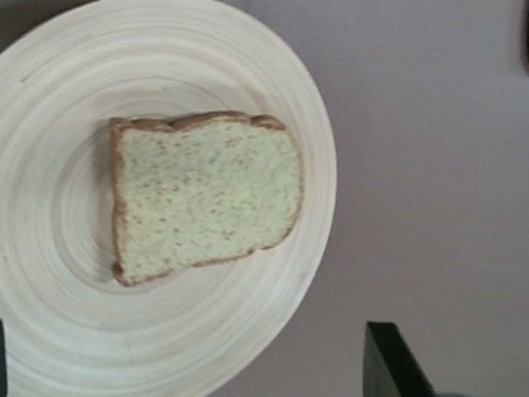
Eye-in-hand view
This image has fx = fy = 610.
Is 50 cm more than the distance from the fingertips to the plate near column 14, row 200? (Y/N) Y.
